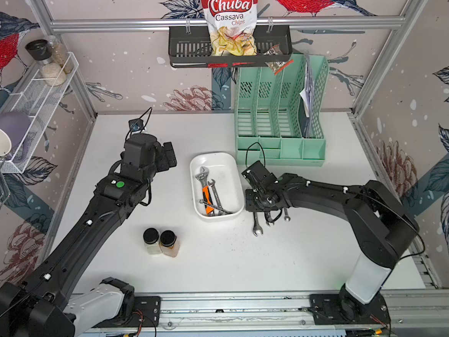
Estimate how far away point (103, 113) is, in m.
1.256
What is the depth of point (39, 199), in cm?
91.8
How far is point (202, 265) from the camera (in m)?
0.828
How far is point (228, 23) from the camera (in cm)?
85.0
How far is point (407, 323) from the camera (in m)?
0.727
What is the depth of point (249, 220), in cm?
91.6
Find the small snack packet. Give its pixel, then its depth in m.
(276, 66), 0.915 m
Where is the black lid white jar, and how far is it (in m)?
(40, 49), 0.792 m
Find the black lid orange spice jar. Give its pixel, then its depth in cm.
(169, 245), 77.3 cm
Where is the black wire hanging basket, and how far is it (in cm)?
(189, 46), 96.5 cm
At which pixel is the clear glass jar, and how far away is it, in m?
(59, 52), 0.864 m
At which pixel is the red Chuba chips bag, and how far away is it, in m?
(229, 5), 0.819 m
